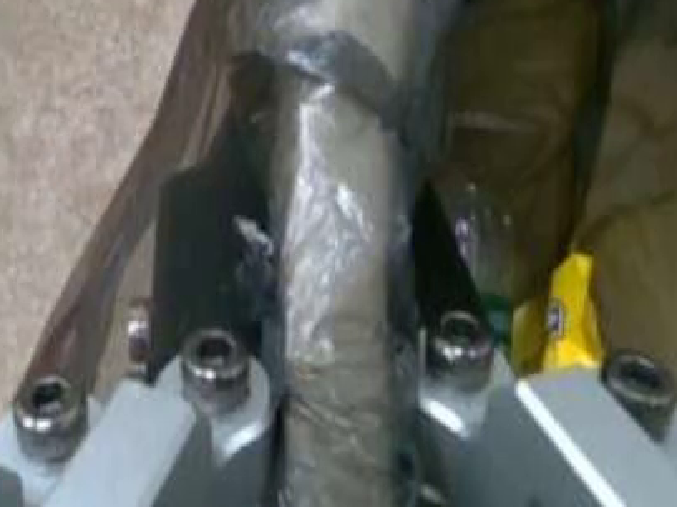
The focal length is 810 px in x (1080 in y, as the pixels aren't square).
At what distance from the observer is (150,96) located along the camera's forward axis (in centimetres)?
64.9

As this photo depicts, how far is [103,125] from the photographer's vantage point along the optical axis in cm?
63.2

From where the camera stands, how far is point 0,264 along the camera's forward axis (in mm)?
570

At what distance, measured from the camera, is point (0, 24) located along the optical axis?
2.204 ft

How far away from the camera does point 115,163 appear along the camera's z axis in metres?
0.62

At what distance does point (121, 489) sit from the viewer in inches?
2.91
